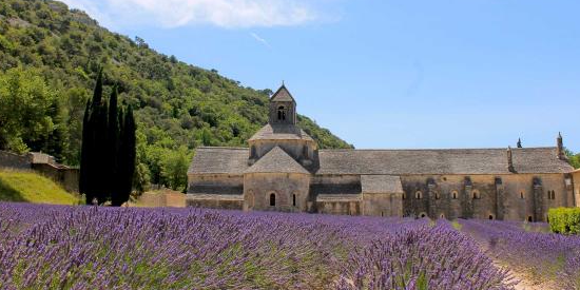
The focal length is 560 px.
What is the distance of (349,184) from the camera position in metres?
38.7

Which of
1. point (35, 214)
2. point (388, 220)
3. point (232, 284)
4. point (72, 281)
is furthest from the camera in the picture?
point (388, 220)

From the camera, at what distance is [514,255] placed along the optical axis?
13555 millimetres

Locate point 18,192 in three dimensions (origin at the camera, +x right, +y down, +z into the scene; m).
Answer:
(-14.00, 2.45, 28.66)

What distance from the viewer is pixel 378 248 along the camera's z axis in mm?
7095

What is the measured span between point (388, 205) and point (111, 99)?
18.3m

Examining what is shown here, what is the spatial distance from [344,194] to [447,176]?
25.6 ft

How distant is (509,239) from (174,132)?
6728cm

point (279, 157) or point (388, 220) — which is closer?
point (388, 220)

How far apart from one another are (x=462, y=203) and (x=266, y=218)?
3057 centimetres

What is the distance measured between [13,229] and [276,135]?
109ft

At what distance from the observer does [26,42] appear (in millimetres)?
75814

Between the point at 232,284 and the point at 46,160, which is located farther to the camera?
the point at 46,160

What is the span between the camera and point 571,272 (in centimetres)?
903

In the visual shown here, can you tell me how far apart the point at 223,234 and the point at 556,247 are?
7579 millimetres

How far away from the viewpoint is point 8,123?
95.7 feet

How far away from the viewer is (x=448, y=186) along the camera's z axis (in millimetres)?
39780

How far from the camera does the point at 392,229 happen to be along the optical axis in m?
14.5

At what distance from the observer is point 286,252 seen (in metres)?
7.36

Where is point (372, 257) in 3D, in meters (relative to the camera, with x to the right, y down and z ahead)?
(0.87, 1.19, 5.98)

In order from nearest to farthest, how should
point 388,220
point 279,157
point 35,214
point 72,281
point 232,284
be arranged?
point 72,281, point 232,284, point 35,214, point 388,220, point 279,157

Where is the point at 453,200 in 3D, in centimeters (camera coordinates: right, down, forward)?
(1135, 387, 3949)
